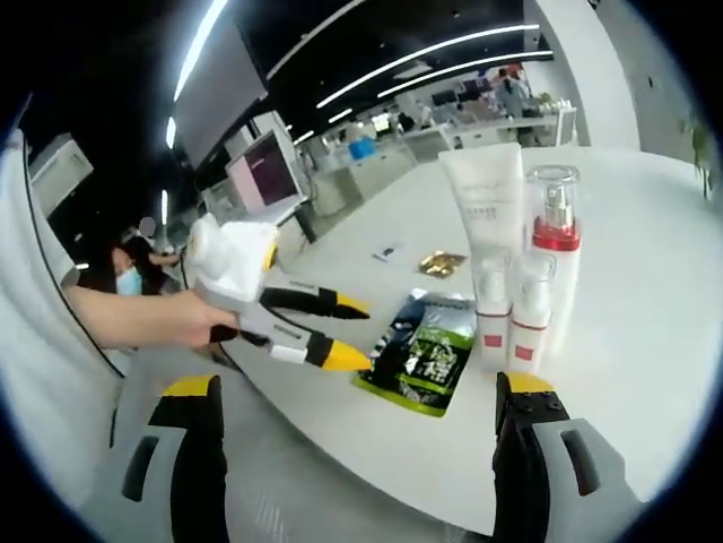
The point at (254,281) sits 17.9 cm from the camera.
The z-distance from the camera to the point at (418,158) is 193.5 cm.
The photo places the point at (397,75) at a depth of 331.9 cm.
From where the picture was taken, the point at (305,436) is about 21.3 cm away.
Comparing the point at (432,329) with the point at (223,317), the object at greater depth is the point at (432,329).
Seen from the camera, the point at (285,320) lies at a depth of 21.4 cm.
